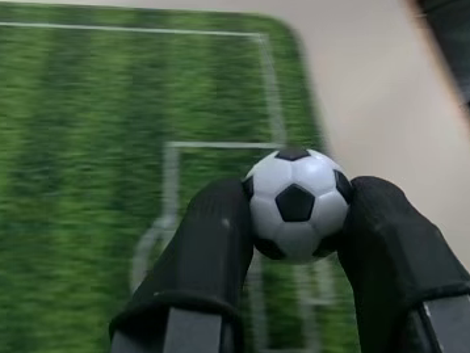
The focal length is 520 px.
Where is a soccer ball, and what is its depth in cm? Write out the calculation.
Position in the image: (298, 189)
Edges: (298, 148), (298, 261)
Apparent size = 261 - 148 = 113 px
True size ≈ 2.1 cm
Depth = focal length · true size / apparent size = 520 · 2.1 / 113 = 9.7 cm
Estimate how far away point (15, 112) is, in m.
0.140
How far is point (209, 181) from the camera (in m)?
0.128
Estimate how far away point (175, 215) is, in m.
0.122
